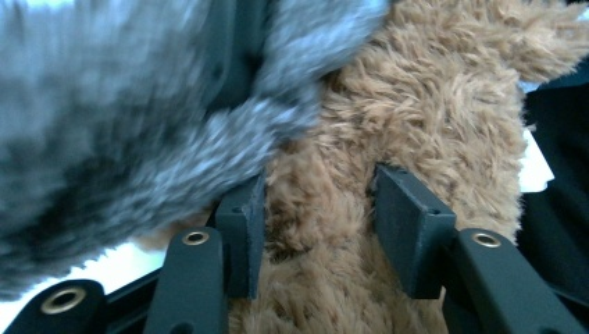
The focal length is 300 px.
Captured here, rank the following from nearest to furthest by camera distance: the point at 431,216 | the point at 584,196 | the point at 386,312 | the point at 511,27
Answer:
the point at 431,216 → the point at 386,312 → the point at 511,27 → the point at 584,196

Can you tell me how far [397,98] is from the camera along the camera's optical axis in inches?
3.95

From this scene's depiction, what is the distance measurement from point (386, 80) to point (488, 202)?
5.3 centimetres

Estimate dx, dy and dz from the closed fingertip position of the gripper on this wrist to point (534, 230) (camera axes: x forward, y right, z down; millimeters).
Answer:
(134, 189, 46)

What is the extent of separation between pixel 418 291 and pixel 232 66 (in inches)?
3.09

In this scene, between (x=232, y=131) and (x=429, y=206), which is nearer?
(x=429, y=206)

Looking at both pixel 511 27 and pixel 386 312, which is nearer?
pixel 386 312

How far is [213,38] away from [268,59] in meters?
0.019

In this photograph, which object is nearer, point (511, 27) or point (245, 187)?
point (245, 187)

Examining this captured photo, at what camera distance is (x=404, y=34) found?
10.4 centimetres

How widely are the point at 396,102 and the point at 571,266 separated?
231mm

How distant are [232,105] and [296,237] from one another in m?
0.046

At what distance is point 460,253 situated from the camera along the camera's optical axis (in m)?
0.062

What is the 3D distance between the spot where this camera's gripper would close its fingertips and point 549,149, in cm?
27.6

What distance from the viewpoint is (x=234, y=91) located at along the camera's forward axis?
0.093 metres

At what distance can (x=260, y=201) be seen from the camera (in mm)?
87

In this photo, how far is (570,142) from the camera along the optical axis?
0.267 metres

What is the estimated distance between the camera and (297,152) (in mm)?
96

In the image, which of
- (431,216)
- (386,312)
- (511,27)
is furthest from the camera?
(511,27)

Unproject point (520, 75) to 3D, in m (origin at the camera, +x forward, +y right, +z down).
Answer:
(0.114, 0.087, -0.035)

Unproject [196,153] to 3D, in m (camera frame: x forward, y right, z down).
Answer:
(0.093, -0.030, -0.004)

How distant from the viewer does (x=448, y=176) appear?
0.324 feet

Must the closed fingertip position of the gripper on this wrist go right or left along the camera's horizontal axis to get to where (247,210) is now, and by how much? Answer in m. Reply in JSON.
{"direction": "left", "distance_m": 0.021}

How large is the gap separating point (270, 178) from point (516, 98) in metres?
0.096

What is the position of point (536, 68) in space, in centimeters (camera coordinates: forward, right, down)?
(11.3, 9.3, -3.7)

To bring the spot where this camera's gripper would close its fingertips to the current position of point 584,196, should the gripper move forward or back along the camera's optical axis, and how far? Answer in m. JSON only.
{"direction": "forward", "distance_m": 0.121}

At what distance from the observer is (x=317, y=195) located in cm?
9.4
